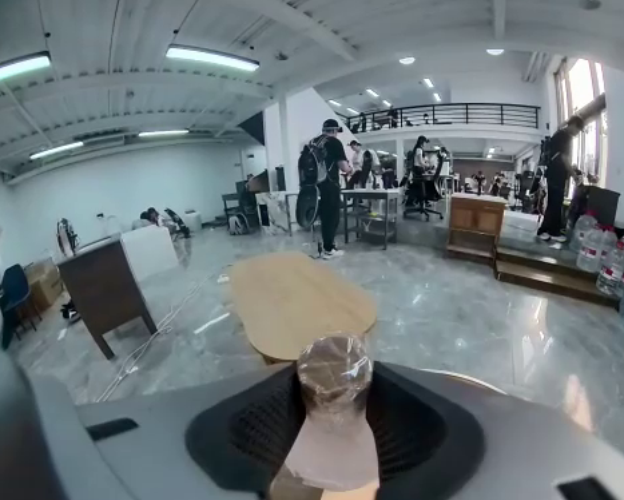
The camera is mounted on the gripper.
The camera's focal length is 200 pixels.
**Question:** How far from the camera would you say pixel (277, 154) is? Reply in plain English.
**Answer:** I'd estimate 4.59 m.

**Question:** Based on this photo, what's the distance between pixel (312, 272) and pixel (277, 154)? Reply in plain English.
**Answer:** Around 4.29 m.

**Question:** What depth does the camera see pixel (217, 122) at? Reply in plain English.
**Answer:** Close to 5.10 m.

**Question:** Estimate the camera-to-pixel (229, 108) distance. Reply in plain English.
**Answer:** Depth: 4.51 m.

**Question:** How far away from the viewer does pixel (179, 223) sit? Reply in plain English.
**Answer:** About 4.87 m from the camera.

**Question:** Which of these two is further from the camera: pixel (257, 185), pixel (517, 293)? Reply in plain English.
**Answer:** Looks like pixel (257, 185).

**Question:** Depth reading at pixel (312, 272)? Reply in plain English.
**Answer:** Looks like 1.11 m.

